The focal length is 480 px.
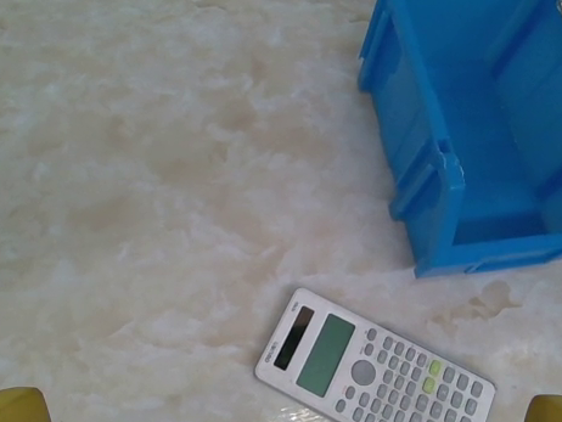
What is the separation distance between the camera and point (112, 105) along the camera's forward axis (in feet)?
1.469

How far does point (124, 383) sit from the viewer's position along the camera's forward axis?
347 mm

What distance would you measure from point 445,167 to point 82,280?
0.285m

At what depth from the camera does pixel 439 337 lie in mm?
379

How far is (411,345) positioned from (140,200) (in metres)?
0.252

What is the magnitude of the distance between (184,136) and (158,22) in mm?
138

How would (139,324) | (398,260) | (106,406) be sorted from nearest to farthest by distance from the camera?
(106,406), (139,324), (398,260)

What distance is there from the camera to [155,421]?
33.7cm

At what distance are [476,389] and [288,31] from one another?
1.238 ft

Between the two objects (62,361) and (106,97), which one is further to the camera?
(106,97)

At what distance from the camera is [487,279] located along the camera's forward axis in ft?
1.320

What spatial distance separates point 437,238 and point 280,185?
0.149 m

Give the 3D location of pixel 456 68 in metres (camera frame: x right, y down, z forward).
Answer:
(0.177, -0.143, 0.489)

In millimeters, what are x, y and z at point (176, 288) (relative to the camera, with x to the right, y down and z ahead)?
(-83, 62, 380)

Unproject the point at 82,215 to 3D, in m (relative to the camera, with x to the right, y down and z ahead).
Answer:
(-0.166, 0.004, 0.400)

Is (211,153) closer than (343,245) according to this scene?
No

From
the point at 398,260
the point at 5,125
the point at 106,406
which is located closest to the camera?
the point at 106,406

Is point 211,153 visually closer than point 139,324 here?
No

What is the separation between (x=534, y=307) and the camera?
0.395 meters

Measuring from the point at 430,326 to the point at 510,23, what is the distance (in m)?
0.287

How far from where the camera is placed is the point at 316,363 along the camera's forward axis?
0.350 metres

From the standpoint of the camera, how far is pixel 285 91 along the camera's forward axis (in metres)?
0.467

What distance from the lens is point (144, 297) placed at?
0.375 meters
